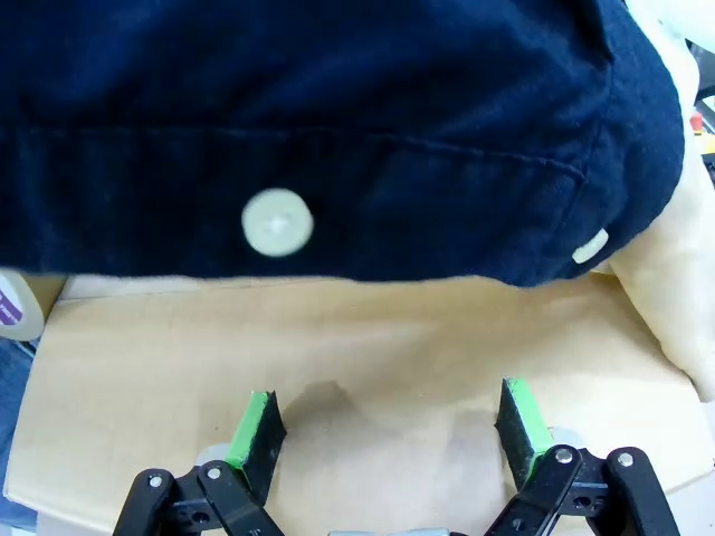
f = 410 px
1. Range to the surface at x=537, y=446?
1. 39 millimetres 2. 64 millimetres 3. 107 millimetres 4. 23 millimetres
3. 107 millimetres
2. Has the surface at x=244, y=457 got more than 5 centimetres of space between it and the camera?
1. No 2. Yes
2. Yes
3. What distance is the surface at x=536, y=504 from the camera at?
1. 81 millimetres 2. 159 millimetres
1. 81 millimetres
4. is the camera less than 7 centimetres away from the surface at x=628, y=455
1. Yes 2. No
2. No
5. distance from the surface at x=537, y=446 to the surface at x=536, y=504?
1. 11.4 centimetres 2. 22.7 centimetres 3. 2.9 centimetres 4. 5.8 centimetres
3. 2.9 centimetres
